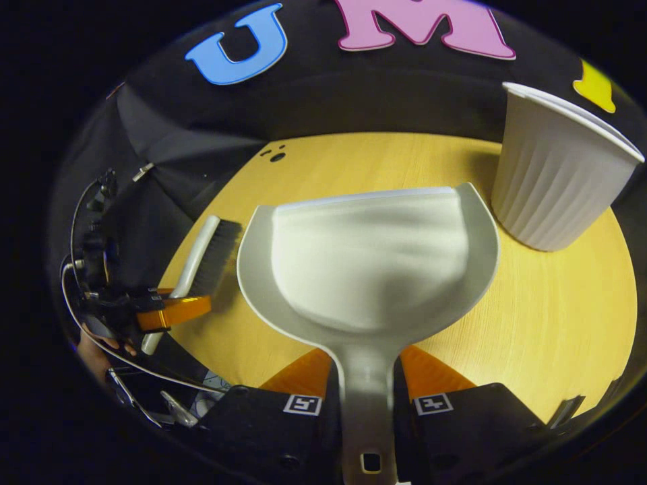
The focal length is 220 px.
**Question:** What depth does the camera see the point at (323, 248) at in cm? Reply in plain English.
**Answer:** The point at (323, 248) sits about 18.0 centimeters away.

**Question:** Depth reading at the point at (335, 129) in cm? Reply in plain English.
**Answer:** It's roughly 36.8 centimeters from the lens.

**Question:** in the picture how much farther away the point at (316, 137) is than the point at (397, 300)
(Unit: cm) Reply in plain English.
**Answer:** 26.8 centimeters farther.

**Question:** Which one is less deep in the scene, the point at (224, 211) or the point at (264, 264)? Reply in plain English.
**Answer:** The point at (264, 264) is nearer the lens.

**Question:** In this photo, does the point at (502, 279) lie less than 7 centimeters from the point the shot was taken from? Reply YES or NO.
**Answer:** NO.

**Question:** how far between the point at (502, 279) and the point at (264, 264)
(Unit: cm) Reply in plain English.
**Answer:** About 22.2 centimeters apart.

